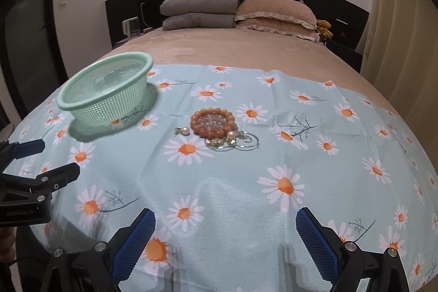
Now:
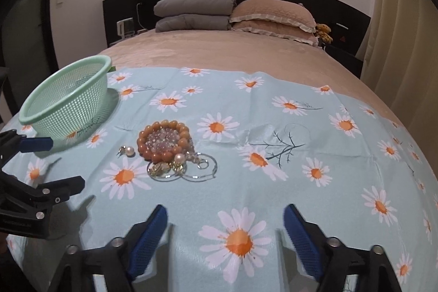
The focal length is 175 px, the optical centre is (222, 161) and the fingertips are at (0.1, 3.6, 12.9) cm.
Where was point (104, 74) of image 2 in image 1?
[148, 69]
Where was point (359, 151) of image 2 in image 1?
[357, 131]
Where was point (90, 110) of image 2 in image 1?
[133, 101]
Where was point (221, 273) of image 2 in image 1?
[278, 206]
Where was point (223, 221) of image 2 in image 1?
[272, 173]
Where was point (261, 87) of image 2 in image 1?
[278, 82]
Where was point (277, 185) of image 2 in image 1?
[302, 152]
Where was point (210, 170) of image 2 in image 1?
[254, 142]
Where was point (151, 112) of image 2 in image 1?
[194, 101]
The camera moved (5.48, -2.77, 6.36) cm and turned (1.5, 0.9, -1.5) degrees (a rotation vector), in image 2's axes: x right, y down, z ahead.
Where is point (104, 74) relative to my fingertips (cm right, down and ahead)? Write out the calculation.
Match in image 1: (148, 69)
Lens distortion: too large to triangulate
Estimated depth ≈ 20.1 cm
Right of the camera ≈ -18.4 cm
Down from the camera ≈ -13.5 cm
Offset = (right, down, depth) - fingertips = (-18.4, -13.5, 20.1) - (0.1, 3.6, 12.9) = (-18.5, -17.1, 7.2) cm
Between the fingers? no
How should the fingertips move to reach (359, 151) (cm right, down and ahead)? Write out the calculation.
Match in image 1: (357, 131)
Lens distortion: too large to triangulate
Estimated depth ≈ 19.9 cm
Right of the camera ≈ 20.0 cm
Down from the camera ≈ -1.4 cm
Offset = (right, down, depth) - fingertips = (20.0, -1.4, 19.9) - (0.1, 3.6, 12.9) = (19.9, -5.0, 7.0) cm
Between the fingers? no
